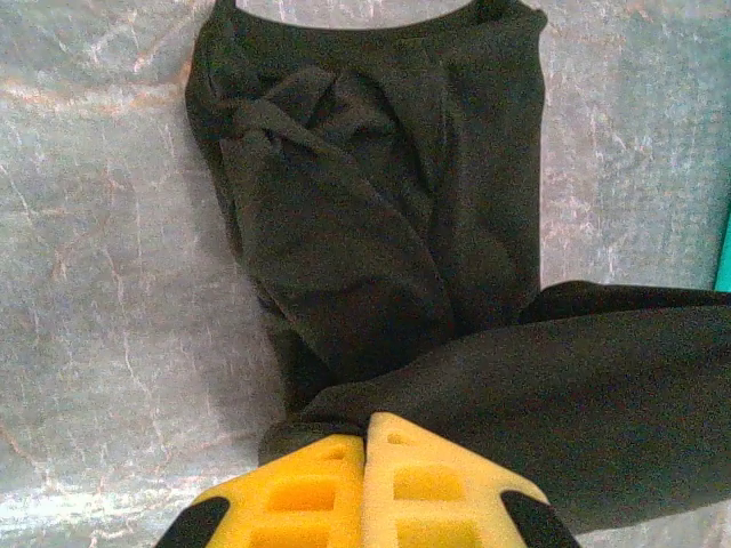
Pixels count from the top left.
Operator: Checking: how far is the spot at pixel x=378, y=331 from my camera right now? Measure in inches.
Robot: The depth is 8.2 inches.
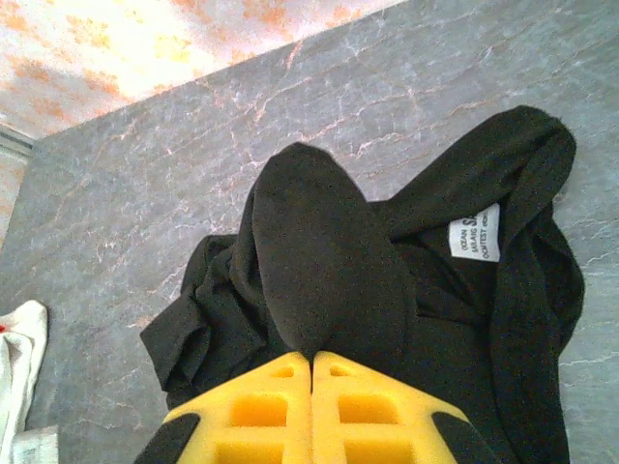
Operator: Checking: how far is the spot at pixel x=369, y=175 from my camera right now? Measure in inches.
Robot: The depth is 12.8 inches.
